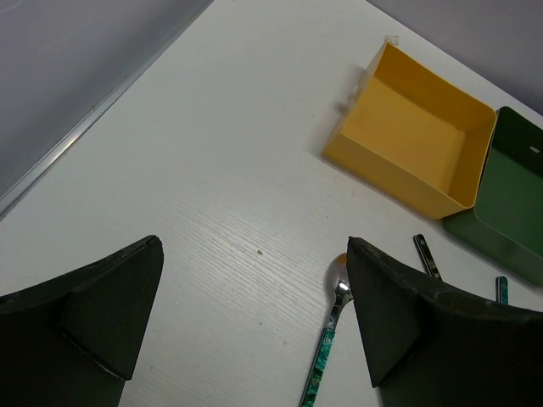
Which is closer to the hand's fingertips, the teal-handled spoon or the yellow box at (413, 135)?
the teal-handled spoon
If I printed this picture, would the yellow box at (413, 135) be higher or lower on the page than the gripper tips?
higher
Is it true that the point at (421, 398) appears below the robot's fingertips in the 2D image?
yes
